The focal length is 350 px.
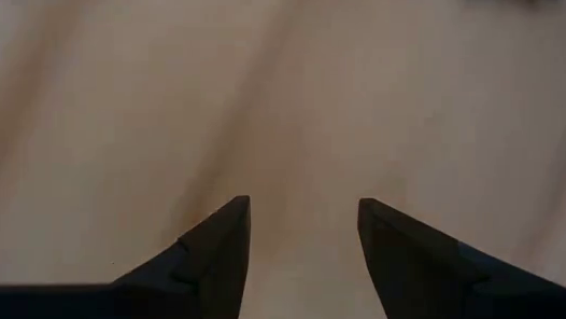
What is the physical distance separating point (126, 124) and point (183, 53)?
36mm

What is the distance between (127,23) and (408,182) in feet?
0.425

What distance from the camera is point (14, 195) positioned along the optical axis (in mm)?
133

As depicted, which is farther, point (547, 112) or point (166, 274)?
point (547, 112)

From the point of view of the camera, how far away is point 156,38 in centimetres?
13.4

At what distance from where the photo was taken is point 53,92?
5.20 inches

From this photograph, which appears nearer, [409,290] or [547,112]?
[409,290]

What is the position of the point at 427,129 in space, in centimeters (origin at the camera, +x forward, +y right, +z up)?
(14.4, 5.9, 1.2)

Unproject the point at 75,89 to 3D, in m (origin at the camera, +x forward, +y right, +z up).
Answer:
(0.133, -0.081, 0.027)

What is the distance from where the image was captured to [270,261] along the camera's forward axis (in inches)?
5.57

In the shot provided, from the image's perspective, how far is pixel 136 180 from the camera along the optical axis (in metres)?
0.136

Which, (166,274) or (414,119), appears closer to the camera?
(166,274)

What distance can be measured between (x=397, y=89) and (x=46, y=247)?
0.154m

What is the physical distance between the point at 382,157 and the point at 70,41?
13.2cm

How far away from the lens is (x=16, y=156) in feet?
0.433

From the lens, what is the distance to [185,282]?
0.057 meters

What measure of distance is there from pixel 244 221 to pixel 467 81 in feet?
0.368

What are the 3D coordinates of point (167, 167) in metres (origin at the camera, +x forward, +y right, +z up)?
(0.137, -0.046, -0.003)

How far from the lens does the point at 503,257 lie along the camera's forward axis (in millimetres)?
149

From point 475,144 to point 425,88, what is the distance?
0.031 meters

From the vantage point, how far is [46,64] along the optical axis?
13.1 cm
